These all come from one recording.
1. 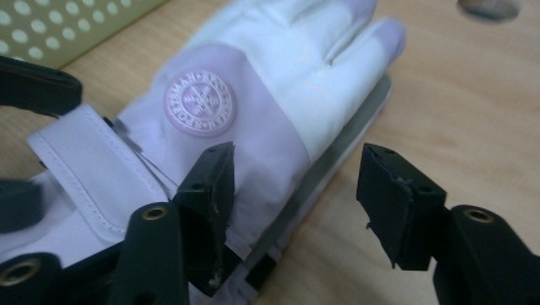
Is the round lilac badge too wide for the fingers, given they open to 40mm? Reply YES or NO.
NO

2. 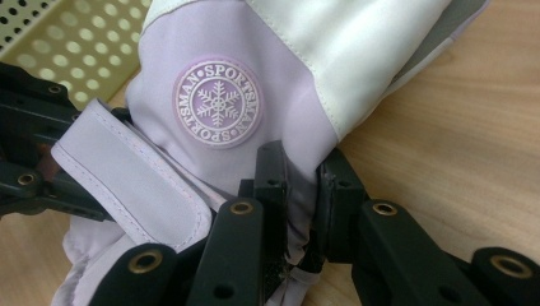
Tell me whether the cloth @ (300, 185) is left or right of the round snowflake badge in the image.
right

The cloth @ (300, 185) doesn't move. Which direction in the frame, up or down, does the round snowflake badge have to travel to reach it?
down

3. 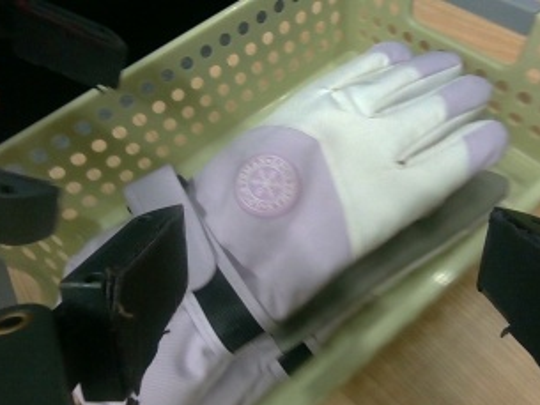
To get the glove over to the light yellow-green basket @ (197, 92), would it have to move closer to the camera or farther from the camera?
farther

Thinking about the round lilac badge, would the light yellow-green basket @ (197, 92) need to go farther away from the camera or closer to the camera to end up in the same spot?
closer

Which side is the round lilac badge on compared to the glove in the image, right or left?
left

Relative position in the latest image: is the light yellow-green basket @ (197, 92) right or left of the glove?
left

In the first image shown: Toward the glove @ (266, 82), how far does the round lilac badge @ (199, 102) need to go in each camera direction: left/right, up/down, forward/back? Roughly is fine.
right: 28mm, up: 11mm and forward: 13mm

